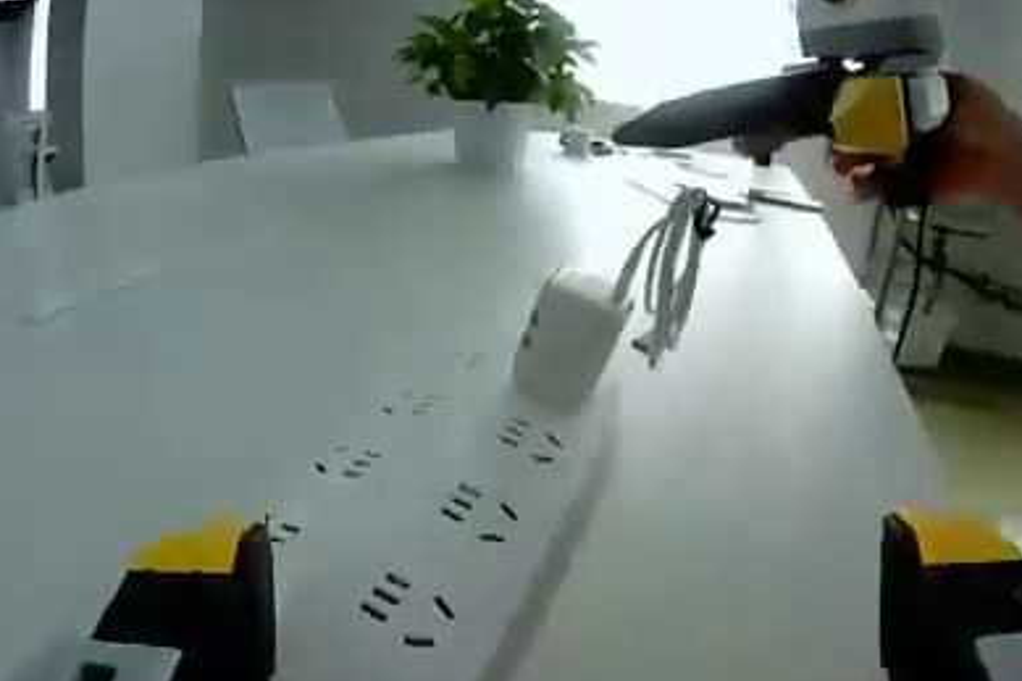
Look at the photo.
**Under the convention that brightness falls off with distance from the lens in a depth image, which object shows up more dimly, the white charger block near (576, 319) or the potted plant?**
the potted plant

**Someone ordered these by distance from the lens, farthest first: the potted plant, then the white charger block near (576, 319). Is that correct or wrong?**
correct

